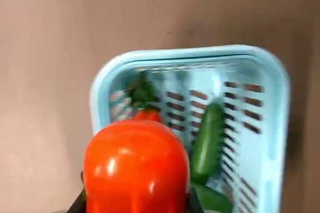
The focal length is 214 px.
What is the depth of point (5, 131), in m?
0.379
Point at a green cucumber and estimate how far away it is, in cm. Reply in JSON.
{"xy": [207, 141], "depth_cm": 34.0}
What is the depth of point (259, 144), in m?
0.255
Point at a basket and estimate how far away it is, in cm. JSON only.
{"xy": [195, 54], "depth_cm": 20.5}
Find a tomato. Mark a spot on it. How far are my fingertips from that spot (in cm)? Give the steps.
Where the fingertips would meet: pixel (140, 194), depth ≈ 15.6 cm
Tomato: pixel (136, 181), depth ≈ 10.9 cm
Forward = object depth − fingertip depth = 10.9 − 15.6 = -4.7 cm
Right of the fingertips ≈ 0.0 cm
Down from the fingertips ≈ -2.3 cm
Distance = √(forward² + right² + down²) = √((-4.7)² + 0.0² + (-2.3)²) = 5.2 cm
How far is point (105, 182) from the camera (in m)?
0.110
